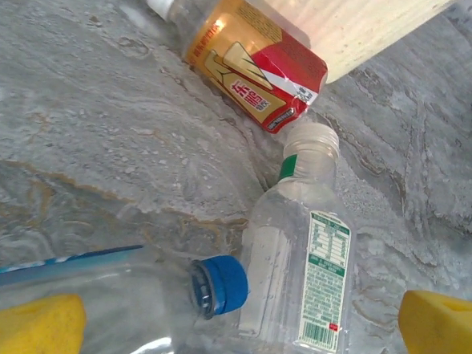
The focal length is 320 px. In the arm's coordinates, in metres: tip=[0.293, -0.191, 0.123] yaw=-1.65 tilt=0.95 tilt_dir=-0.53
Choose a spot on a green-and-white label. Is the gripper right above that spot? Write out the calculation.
Green-and-white label: pixel (324, 284)
Spot straight below the gripper: (145, 312)
Error right in the image ≈ 0.079 m
Error up in the image ≈ 0.013 m
Image right, in the arm's axes = (cos(yaw), sin(yaw)) = (cos(-1.65), sin(-1.65)) = (-0.079, -0.997)
Image up, in the arm's axes = (-sin(yaw), cos(yaw)) = (0.997, -0.079)
Move = error right × image right + error up × image up = 0.079 × (-0.079, -0.997) + 0.013 × (0.997, -0.079) = (0.007, -0.080) m
New position = tip + move = (0.293, -0.191) + (0.007, -0.080) = (0.300, -0.271) m
Length of the move = √(0.007² + (-0.080)²) = 0.080 m
Lined up (within 0.02 m)? 0.080 ≥ 0.02, so no
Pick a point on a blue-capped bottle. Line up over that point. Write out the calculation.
Blue-capped bottle: pixel (215, 284)
Spot straight below the gripper: (145, 312)
Error right in the image ≈ 0.023 m
Error up in the image ≈ 0.013 m
Image right, in the arm's axes = (cos(yaw), sin(yaw)) = (cos(-1.65), sin(-1.65)) = (-0.079, -0.997)
Image up, in the arm's axes = (-sin(yaw), cos(yaw)) = (0.997, -0.079)
Move = error right × image right + error up × image up = 0.023 × (-0.079, -0.997) + 0.013 × (0.997, -0.079) = (0.011, -0.024) m
New position = tip + move = (0.293, -0.191) + (0.011, -0.024) = (0.304, -0.215) m
Length of the move = √(0.011² + (-0.024)²) = 0.026 m
Lined up already (within 0.02 m)? 0.026 ≥ 0.02, so no
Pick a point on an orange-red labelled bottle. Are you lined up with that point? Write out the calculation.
Orange-red labelled bottle: pixel (252, 75)
Spot straight below the gripper: (145, 312)
Error right in the image ≈ 0.044 m
Error up in the image ≈ 0.149 m
Image right, in the arm's axes = (cos(yaw), sin(yaw)) = (cos(-1.65), sin(-1.65)) = (-0.079, -0.997)
Image up, in the arm's axes = (-sin(yaw), cos(yaw)) = (0.997, -0.079)
Move = error right × image right + error up × image up = 0.044 × (-0.079, -0.997) + 0.149 × (0.997, -0.079) = (0.145, -0.056) m
New position = tip + move = (0.293, -0.191) + (0.145, -0.056) = (0.438, -0.247) m
Length of the move = √(0.145² + (-0.056)²) = 0.155 m
Lined up (within 0.02 m)? 0.155 ≥ 0.02, so no
